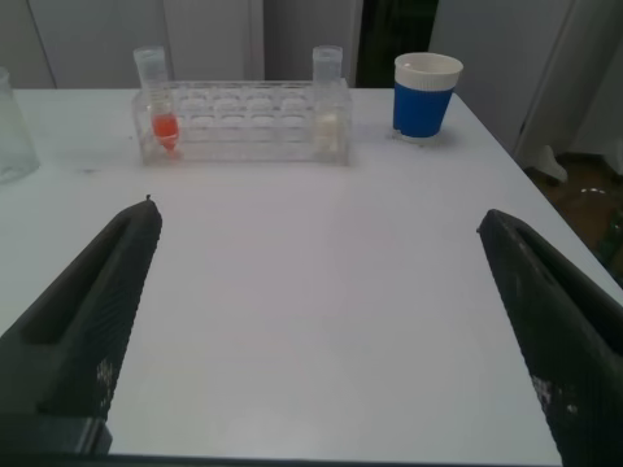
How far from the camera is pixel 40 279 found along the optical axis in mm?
332

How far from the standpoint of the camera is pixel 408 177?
47.3 cm

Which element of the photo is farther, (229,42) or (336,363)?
(229,42)

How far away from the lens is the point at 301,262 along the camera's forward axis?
1.185 ft

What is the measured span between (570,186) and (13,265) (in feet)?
6.50

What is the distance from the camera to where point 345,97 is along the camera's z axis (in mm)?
466

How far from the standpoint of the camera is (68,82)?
1343mm

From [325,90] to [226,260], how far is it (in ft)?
0.72

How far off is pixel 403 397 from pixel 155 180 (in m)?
0.33

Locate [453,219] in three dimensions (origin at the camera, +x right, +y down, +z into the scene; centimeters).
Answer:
(13.7, -1.3, 41.7)

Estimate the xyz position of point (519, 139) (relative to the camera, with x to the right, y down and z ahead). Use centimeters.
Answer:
(79.2, -35.9, 165.6)

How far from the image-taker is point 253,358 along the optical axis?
0.941 ft

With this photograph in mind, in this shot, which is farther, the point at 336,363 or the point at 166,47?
the point at 166,47

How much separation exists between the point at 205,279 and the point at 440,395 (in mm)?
194

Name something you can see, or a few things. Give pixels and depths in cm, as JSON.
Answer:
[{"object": "white tube", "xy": [326, 105], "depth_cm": 46.4}]

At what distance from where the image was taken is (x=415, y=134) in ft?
1.75

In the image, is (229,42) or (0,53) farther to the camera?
(0,53)

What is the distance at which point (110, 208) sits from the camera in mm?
409
